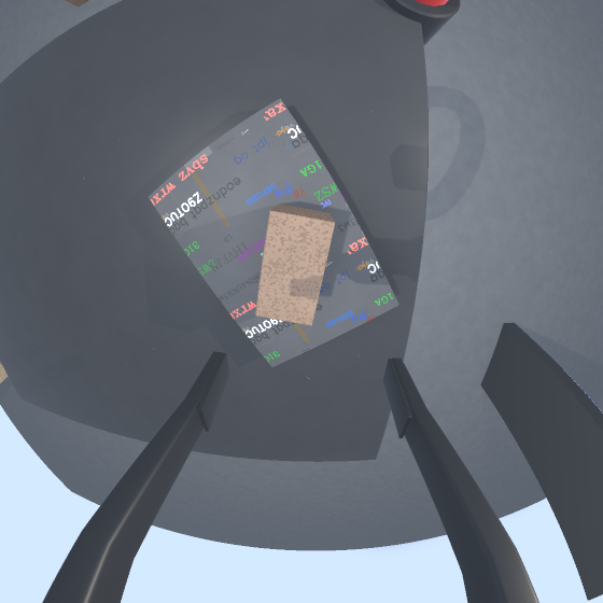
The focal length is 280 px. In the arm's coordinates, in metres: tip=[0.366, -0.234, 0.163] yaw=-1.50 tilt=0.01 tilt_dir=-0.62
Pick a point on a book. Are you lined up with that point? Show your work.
Book: at (235, 222)
Where the gripper would land: (309, 289)
Gap right in the image ~ -0.067 m
Gap up in the image ~ 0.039 m
Image right, in the arm's axes = (cos(yaw), sin(yaw)) = (cos(-1.50), sin(-1.50)) = (0.071, -0.997)
Image up, in the arm's axes = (-sin(yaw), cos(yaw)) = (0.997, 0.071)
Move = gap right * image right + gap up * image up = -0.067 * (0.071, -0.997) + 0.039 * (0.997, 0.071) = (0.034, 0.070) m
Goal = tip + move = (0.366, -0.234) + (0.034, 0.070) = (0.400, -0.164) m
Distance to move = sqrt(0.034**2 + 0.070**2) = 0.078 m
Lined up (within 0.02 m)? 0.078 >= 0.02, so no
